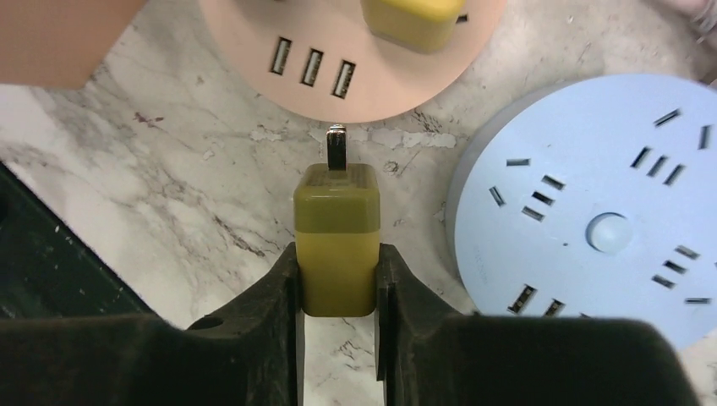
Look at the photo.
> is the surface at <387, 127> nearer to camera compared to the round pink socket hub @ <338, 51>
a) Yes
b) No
b)
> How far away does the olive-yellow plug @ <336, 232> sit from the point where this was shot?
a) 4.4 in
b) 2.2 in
a)
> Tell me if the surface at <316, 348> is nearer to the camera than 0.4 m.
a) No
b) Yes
b)
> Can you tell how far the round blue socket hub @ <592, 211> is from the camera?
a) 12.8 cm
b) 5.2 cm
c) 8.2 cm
a)
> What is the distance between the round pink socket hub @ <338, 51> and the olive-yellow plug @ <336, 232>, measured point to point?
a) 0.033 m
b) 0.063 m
b)
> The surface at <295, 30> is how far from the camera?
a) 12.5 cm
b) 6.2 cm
a)
